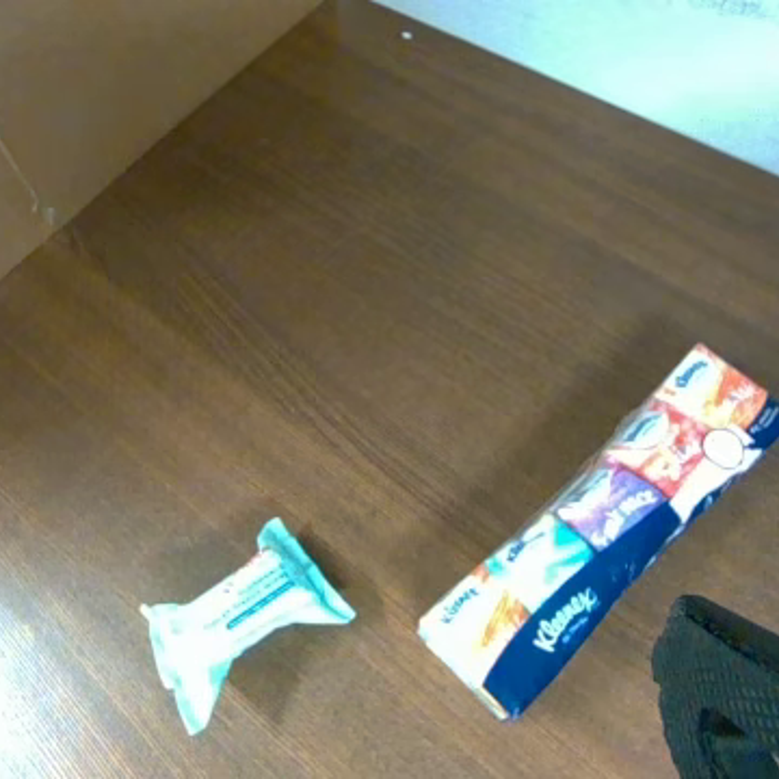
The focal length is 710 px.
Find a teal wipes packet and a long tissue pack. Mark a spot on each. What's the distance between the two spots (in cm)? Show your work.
Teal wipes packet: pixel (275, 593), depth ~ 43.7 cm
Long tissue pack: pixel (505, 628), depth ~ 40.2 cm
Difference across the image ~ 13.4 cm
Depth difference = 43.7 - 40.2 = 3.5 cm
Total distance = sqrt(difference across the image**2 + depth difference**2) = sqrt(13.4**2 + 3.5**2) = 13.8 cm
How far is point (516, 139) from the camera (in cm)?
64.2
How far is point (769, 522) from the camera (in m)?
0.466
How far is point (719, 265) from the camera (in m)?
0.558
